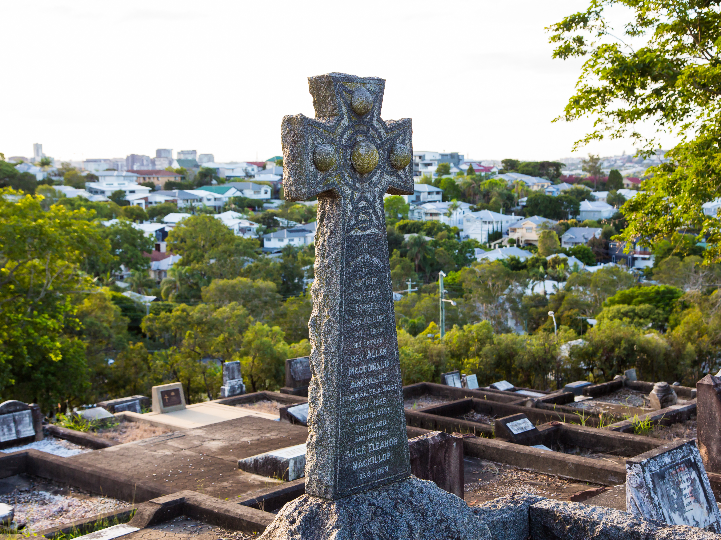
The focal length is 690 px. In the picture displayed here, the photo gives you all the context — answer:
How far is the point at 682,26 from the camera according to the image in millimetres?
12121

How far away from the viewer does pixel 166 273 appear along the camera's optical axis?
52777 mm

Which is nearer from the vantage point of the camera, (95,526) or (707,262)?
(95,526)

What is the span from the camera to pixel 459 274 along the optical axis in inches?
1805

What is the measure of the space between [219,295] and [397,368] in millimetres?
27372

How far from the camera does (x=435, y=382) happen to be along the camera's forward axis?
60.7 ft

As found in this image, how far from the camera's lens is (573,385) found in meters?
16.2

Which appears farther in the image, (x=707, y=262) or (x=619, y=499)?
(x=707, y=262)

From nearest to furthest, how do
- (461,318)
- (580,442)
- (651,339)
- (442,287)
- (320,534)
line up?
(320,534) < (580,442) < (651,339) < (442,287) < (461,318)

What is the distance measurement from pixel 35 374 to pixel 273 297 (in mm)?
14519

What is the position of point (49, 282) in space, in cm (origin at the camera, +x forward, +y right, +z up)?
(1742, -791, -33)

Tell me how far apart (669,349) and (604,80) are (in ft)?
33.8

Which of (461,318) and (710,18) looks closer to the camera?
(710,18)

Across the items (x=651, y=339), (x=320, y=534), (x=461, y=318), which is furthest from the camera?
(x=461, y=318)

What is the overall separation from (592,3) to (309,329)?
1082 centimetres

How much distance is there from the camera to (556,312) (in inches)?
1419

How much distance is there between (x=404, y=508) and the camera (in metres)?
4.36

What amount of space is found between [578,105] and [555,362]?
28.4 feet

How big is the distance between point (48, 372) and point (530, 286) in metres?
34.9

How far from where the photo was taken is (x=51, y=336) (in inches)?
701

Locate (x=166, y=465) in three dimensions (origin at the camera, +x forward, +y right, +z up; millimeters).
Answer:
(10001, -2825, -2851)

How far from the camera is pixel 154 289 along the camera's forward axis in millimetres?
45706

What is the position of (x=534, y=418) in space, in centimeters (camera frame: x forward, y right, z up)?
(1289, 323, -276)
